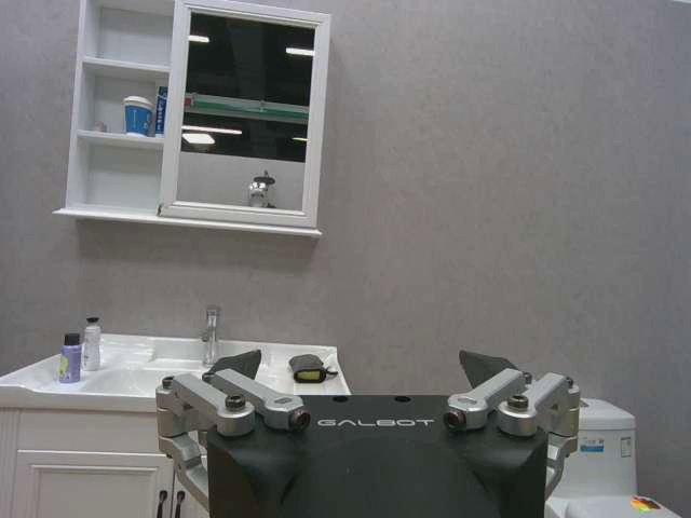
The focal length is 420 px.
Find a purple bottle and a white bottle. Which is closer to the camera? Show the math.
Purple bottle: at (70, 359), depth ≈ 102.9 cm
White bottle: at (92, 343), depth ≈ 114.7 cm
Comparison: 102.9 < 114.7
Closer to the camera: purple bottle
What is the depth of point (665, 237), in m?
1.522
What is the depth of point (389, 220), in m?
1.413
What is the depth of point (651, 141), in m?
1.501
